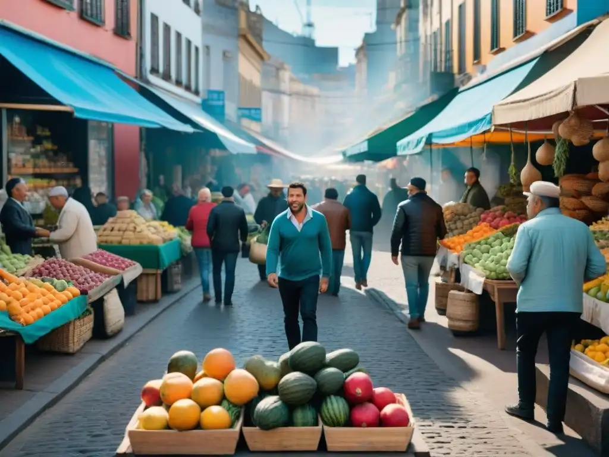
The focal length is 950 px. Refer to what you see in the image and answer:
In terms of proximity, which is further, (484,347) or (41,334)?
(484,347)

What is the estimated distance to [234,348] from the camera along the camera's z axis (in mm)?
11102

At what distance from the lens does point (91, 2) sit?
21.8 meters

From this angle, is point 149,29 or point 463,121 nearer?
point 463,121

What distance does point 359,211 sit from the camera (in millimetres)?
17422

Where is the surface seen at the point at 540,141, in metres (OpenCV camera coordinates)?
(4.76, -1.76, 19.11)

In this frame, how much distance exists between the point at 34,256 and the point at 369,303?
5.62 m

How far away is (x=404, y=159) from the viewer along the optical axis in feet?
131

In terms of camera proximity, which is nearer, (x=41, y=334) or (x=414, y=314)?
(x=41, y=334)

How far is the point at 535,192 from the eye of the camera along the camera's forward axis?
24.5 ft

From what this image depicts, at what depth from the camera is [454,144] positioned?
2158 cm

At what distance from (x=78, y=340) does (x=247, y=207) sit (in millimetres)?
15795

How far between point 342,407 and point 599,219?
8628 millimetres

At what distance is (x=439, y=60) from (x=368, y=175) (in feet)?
145

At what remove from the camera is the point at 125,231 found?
1574cm

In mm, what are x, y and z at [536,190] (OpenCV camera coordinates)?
(1825, -298, 7465)

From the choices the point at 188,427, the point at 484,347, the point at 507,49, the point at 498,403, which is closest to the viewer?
the point at 188,427

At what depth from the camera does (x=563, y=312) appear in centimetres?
732

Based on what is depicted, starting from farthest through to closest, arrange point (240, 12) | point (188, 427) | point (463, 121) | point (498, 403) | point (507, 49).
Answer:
point (240, 12)
point (507, 49)
point (463, 121)
point (498, 403)
point (188, 427)

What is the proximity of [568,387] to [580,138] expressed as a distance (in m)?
3.74

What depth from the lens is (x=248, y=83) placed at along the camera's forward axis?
5809cm

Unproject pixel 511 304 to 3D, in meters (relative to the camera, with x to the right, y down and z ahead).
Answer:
(2.87, 1.06, 13.14)

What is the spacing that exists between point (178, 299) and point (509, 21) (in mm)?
9834
